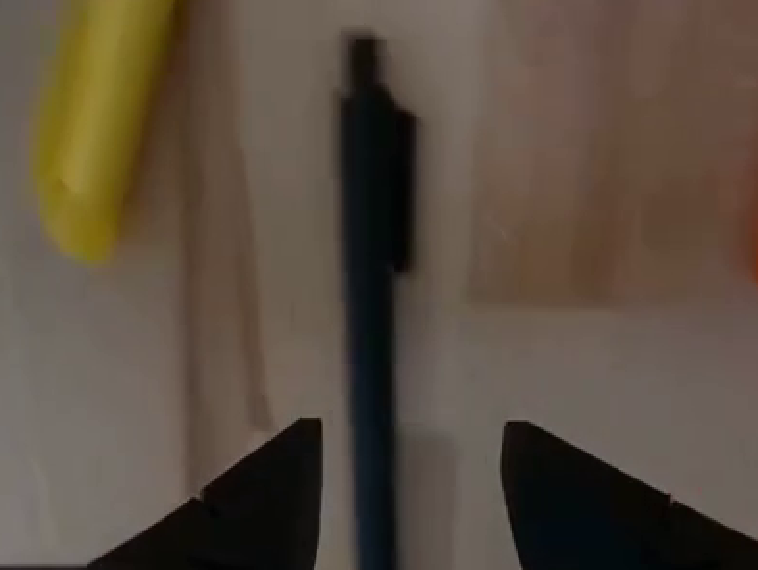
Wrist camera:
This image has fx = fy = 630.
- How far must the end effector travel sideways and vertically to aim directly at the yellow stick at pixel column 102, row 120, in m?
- Left by 0.056 m, up by 0.055 m
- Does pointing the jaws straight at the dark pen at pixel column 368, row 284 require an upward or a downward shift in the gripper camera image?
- Up
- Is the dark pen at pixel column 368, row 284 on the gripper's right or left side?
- Left
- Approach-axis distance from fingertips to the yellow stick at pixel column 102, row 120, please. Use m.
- ~0.017 m
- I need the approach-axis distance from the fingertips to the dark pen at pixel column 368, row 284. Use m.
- ~0.024 m
